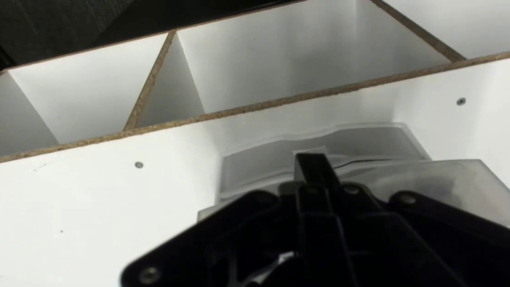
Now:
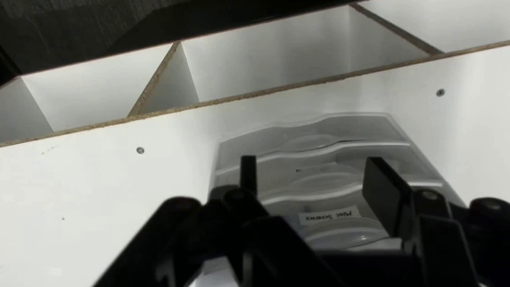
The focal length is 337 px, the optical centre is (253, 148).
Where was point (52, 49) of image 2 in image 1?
[40, 31]
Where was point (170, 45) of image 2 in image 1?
[165, 36]
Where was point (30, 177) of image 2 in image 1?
[24, 193]
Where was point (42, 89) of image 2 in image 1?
[31, 83]
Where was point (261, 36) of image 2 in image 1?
[263, 23]
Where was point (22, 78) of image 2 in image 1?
[9, 72]
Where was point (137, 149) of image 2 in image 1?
[136, 164]
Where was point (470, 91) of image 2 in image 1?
[492, 100]
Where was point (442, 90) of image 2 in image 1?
[463, 99]
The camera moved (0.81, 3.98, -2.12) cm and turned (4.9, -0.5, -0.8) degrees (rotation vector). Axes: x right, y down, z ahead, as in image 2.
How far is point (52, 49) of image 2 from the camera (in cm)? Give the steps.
Same point in image 1: (40, 31)
Lens distortion: small
Without the rotation = (40, 31) rotated by (-4.9, 0.5, 0.8) degrees = (51, 60)
Shift in y = 60 − 49 = 11 px
Pixels from centre = 60 − 148 = -88 px
Depth = (focal length × move down − pixels from centre × move ahead) ÷ shift = (337 × 3.98 − (-88) × (-2.12)) ÷ 11 = (1341.26 − 186.56) ÷ 11 = 1154.7 ÷ 11 = 105.0 cm
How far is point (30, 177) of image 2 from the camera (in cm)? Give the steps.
Same point in image 1: (24, 193)
Lens distortion: small
Without the rotation = (24, 193) rotated by (-4.9, 0.5, 0.8) degrees = (24, 219)
Shift in y = 219 − 177 = 42 px
Pixels from centre = 219 − 148 = 71 px
Depth = (focal length × move down − pixels from centre × move ahead) ÷ shift = (337 × 3.98 − 71 × (-2.12)) ÷ 42 = (1341.26 − (-150.52)) ÷ 42 = 1491.78 ÷ 42 = 35.5 cm
